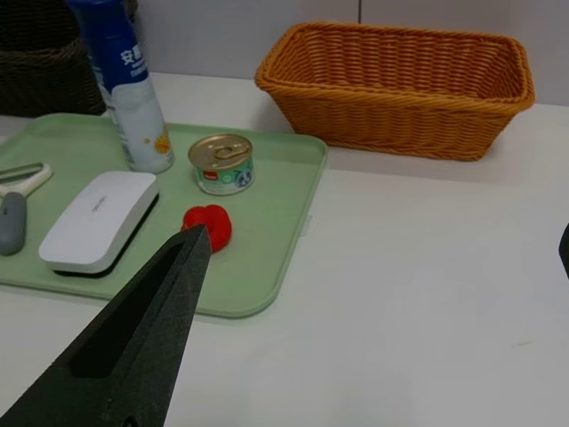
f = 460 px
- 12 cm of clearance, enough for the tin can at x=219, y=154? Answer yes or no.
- yes
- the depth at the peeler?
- 48.4 cm
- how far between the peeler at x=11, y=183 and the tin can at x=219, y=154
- 22.9 cm
